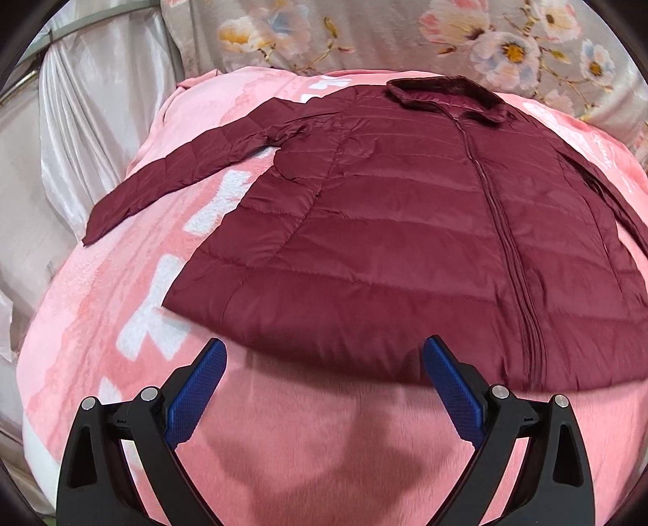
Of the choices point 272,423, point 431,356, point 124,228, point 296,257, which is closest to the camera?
point 431,356

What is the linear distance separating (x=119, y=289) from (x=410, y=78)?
22.59 inches

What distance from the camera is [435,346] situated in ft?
0.320

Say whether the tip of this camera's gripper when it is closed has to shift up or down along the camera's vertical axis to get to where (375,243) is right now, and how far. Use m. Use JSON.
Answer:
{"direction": "up", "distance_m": 0.053}

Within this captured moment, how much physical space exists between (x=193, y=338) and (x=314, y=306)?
0.103 meters

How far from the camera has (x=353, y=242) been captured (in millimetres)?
173

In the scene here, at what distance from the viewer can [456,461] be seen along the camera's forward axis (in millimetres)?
98

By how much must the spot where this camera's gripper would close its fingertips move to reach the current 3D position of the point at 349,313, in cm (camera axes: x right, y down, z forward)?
(1.3, -1.2, 0.2)

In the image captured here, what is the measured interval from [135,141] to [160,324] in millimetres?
534

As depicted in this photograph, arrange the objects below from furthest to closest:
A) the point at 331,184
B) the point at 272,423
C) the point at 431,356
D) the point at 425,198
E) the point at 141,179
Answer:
the point at 141,179
the point at 331,184
the point at 425,198
the point at 272,423
the point at 431,356

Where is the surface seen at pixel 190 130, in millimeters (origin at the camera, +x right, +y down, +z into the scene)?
(-274, -284, 395)

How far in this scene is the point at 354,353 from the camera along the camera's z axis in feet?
0.387

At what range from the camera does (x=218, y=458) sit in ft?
0.378

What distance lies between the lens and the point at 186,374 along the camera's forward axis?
0.258 feet

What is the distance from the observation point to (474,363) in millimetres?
102

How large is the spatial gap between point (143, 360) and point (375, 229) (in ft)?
0.708

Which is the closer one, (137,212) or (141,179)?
(137,212)

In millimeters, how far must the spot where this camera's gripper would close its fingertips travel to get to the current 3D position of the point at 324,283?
33

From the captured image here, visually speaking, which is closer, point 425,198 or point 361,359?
point 361,359

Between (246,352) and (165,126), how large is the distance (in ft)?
1.872

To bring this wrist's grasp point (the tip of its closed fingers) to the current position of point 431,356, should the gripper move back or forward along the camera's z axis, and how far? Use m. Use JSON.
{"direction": "back", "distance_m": 0.032}

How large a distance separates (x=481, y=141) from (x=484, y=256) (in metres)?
0.242

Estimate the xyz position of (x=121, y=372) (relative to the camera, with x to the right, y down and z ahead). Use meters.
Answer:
(-0.180, 0.090, 0.152)

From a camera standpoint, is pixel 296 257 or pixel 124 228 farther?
pixel 124 228

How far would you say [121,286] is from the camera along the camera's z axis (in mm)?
208

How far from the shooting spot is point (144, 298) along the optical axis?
194 millimetres

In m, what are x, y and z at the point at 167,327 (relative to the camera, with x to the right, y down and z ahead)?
(-0.131, 0.047, 0.174)
